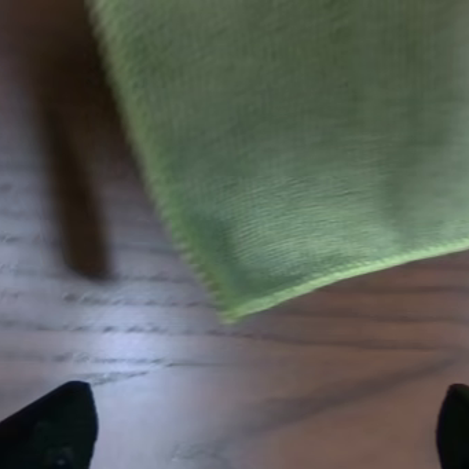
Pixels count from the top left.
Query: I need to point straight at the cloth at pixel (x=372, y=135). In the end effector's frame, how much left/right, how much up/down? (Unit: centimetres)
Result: right by 3.0 centimetres; up by 4.7 centimetres
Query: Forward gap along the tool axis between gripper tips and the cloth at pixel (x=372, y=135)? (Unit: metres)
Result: 0.050 metres
